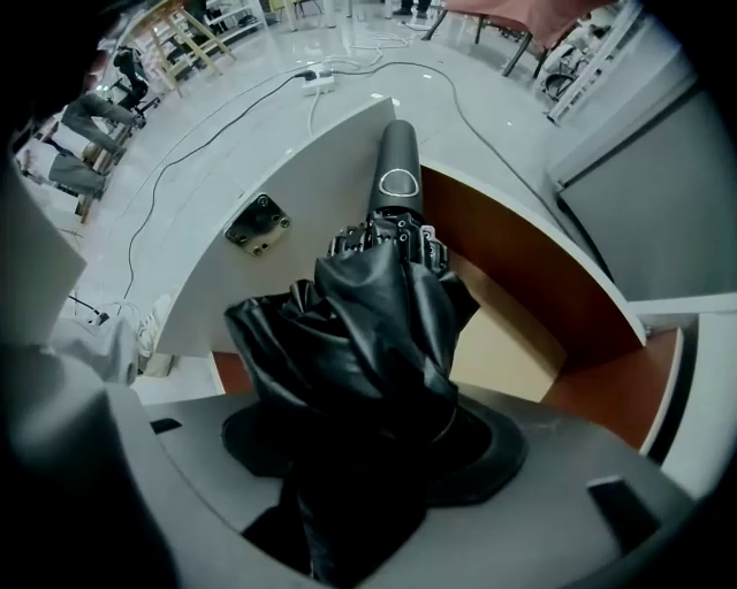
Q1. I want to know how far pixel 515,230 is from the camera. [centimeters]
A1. 11.0

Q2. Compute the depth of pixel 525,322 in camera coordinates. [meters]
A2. 0.159

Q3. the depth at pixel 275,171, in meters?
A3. 0.098

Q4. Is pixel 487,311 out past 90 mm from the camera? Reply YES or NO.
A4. YES

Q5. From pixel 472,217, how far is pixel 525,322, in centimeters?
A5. 13.5

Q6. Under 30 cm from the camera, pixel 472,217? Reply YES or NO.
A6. YES

